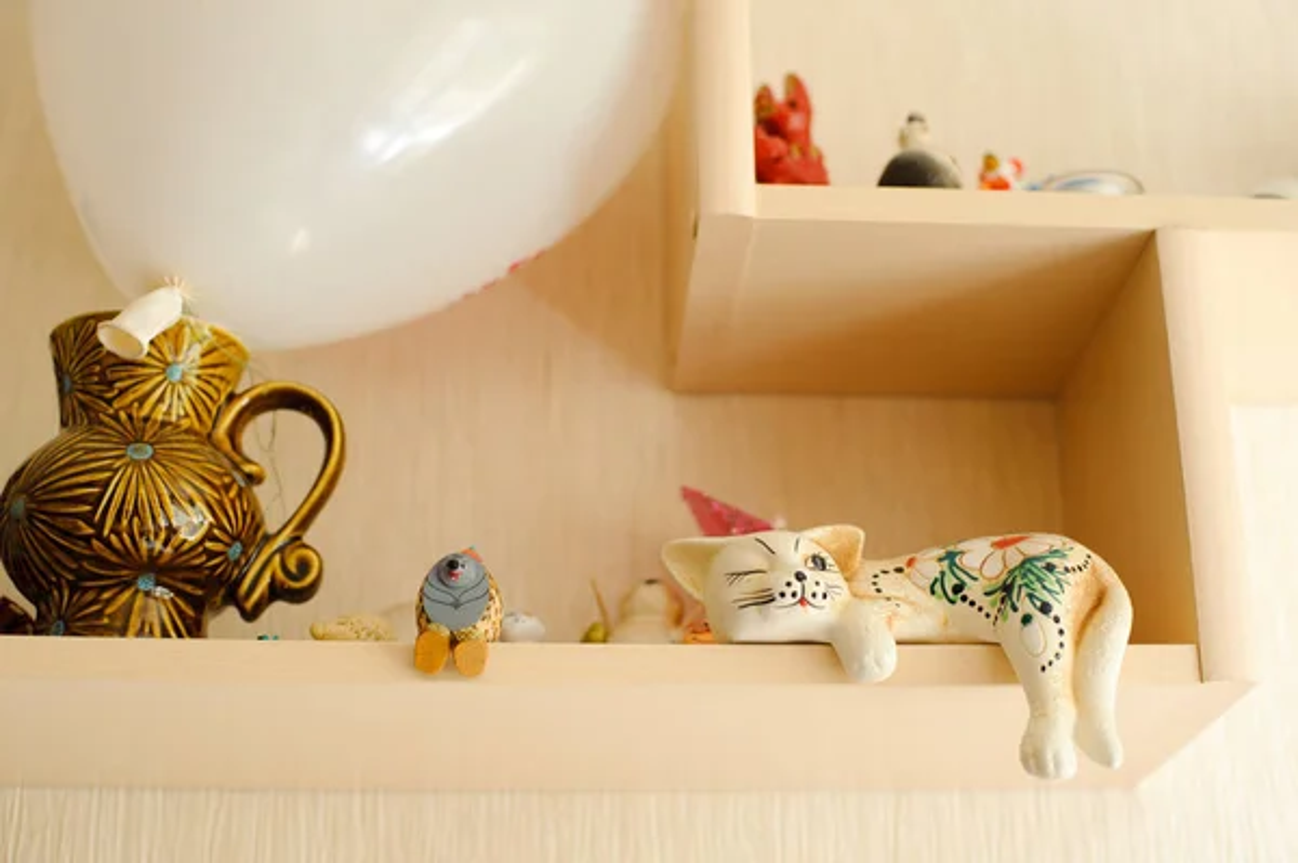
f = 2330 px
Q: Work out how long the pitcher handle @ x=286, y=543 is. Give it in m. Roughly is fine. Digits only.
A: 0.10
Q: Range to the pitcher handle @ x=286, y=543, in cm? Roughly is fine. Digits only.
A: 106
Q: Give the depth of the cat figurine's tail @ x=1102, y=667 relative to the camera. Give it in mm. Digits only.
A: 972
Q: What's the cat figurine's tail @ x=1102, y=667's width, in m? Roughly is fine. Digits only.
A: 0.02
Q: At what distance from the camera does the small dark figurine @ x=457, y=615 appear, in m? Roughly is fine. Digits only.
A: 0.97
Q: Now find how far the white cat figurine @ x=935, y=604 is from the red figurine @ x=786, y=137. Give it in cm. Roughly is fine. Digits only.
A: 27
